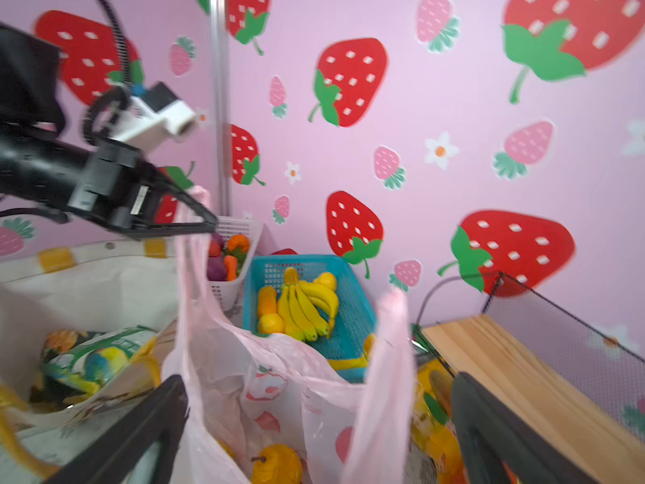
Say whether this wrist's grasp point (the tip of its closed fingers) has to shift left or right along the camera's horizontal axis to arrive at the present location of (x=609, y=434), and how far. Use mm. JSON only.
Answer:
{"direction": "right", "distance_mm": 345}

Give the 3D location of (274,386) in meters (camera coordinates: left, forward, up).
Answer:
(0.065, 0.367, -0.182)

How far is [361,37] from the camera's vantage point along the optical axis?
55.7cm

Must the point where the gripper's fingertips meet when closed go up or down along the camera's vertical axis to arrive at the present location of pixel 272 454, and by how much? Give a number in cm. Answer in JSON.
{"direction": "down", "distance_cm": 20.5}

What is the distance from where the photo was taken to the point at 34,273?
15.67 inches

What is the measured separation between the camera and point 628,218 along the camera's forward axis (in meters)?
0.409

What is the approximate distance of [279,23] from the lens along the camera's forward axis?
65.7 cm

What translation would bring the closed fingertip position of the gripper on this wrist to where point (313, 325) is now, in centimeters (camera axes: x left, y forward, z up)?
(1.8, 48.2, -11.6)

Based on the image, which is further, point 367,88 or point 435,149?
point 367,88

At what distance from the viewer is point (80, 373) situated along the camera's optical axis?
36.0cm

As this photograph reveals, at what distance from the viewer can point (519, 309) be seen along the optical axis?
0.528m

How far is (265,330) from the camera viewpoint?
21.60 inches

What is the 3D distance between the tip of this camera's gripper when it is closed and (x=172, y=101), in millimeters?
283

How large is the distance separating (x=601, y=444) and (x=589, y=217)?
0.971 ft

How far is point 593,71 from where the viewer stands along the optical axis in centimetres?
38.5

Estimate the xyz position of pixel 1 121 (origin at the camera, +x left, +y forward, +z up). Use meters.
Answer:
(0.254, 0.208, 0.089)

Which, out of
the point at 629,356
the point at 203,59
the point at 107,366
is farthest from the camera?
the point at 203,59

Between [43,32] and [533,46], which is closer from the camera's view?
[533,46]

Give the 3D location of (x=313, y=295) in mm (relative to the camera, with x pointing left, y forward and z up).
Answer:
(22, 685, -124)

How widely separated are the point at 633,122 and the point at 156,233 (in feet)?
2.022

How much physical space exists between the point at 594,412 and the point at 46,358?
750mm

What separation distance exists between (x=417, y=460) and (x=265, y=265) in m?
0.475

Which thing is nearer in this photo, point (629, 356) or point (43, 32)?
point (629, 356)

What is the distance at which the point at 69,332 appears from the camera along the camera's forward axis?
0.436 m

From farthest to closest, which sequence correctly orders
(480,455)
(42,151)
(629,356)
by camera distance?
(629,356) → (42,151) → (480,455)

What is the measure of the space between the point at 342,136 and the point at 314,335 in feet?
1.408

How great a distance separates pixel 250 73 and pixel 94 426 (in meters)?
0.797
